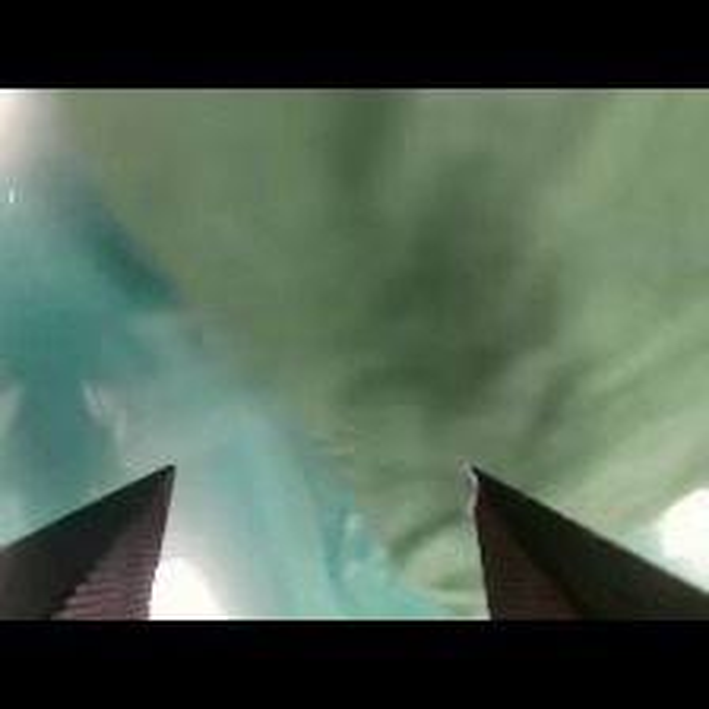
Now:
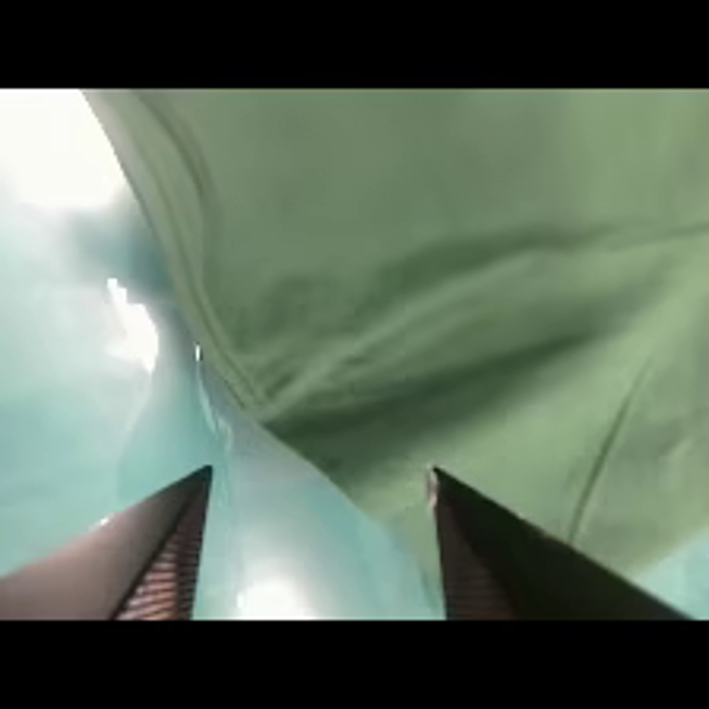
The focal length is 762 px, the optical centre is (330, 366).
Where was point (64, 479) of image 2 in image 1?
out of view
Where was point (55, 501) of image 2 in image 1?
out of view
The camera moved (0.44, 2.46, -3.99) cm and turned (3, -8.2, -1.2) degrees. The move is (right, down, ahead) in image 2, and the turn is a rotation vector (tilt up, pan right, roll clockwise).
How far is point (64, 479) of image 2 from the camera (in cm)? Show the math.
Match in image 1: out of view, so can't triangulate
Depth ≈ 26.9 cm
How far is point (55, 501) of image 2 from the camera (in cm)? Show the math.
Match in image 1: out of view, so can't triangulate
Depth ≈ 27.2 cm
